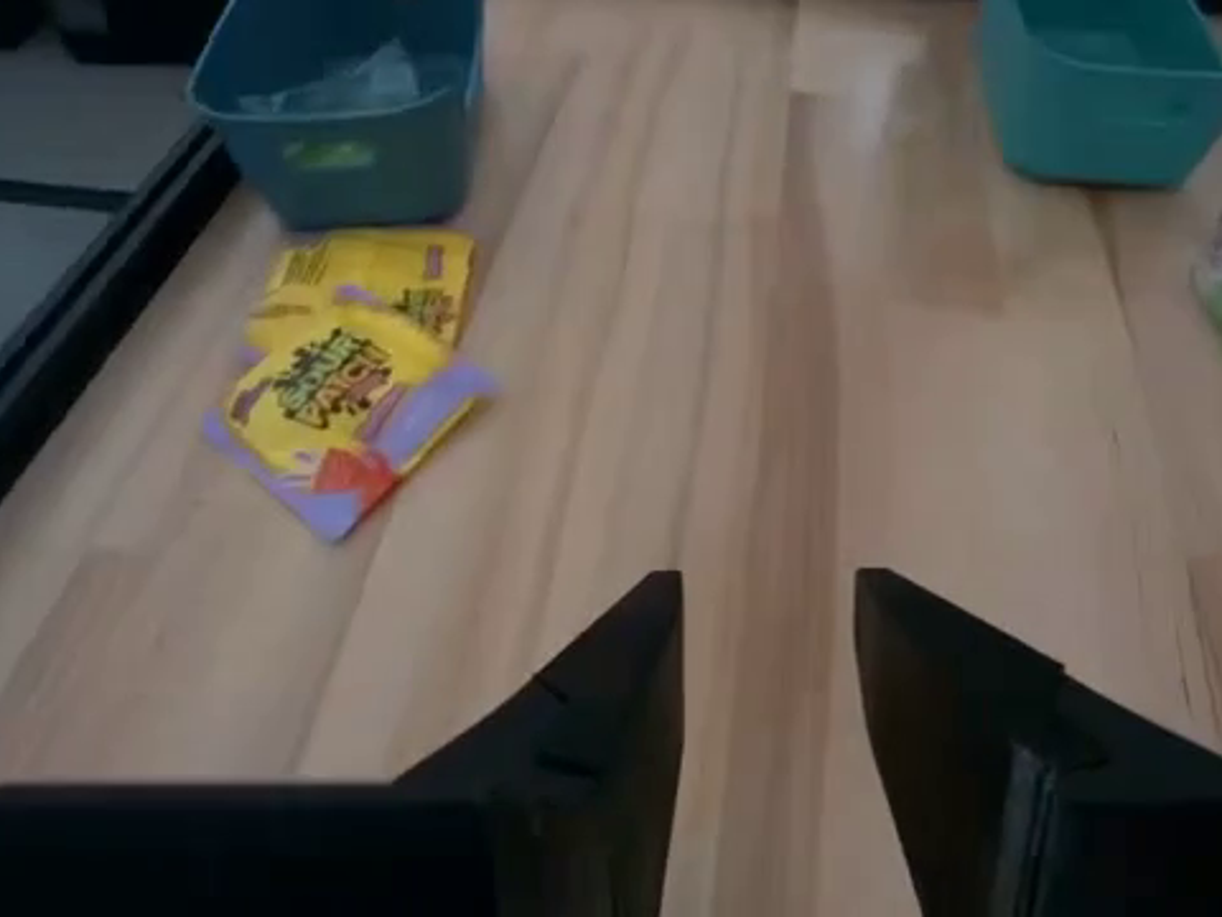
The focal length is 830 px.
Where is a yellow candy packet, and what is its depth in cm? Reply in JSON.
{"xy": [357, 393], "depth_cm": 28.4}
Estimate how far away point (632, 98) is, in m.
0.413
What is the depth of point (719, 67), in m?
0.431
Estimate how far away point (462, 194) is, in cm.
35.6
